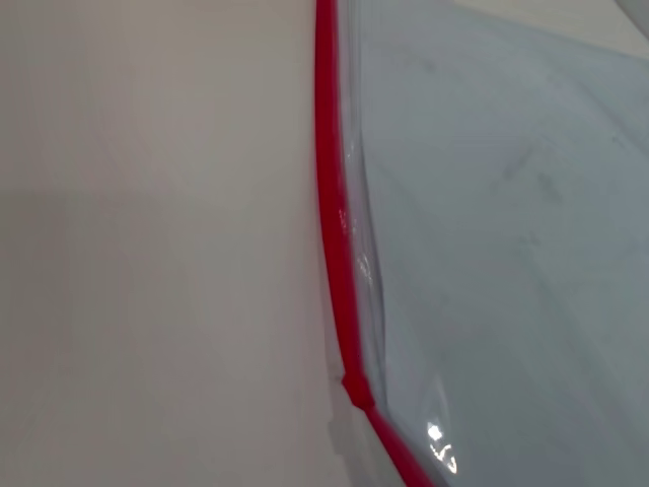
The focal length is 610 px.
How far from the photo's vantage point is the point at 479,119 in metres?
0.324

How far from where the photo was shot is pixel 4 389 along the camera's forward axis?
0.611 ft

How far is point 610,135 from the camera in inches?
13.95

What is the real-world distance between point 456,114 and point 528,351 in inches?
4.94

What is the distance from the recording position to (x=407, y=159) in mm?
296

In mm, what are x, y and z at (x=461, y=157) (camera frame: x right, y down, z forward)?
(65, -44, 309)

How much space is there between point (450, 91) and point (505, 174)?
5.2 centimetres

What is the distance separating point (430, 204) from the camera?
290 mm

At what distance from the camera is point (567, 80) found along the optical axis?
36.0cm

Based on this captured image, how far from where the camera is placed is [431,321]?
266 mm

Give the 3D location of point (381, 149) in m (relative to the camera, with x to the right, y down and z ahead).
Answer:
(0.024, -0.046, 0.293)

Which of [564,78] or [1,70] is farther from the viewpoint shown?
[564,78]

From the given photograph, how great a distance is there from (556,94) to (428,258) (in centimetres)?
14.5

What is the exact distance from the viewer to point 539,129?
13.27 inches

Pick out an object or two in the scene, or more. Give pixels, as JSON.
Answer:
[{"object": "zipper", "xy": [332, 234]}, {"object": "bag", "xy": [507, 223]}]

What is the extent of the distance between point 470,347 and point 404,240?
5.5 centimetres

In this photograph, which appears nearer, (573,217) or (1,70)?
(1,70)
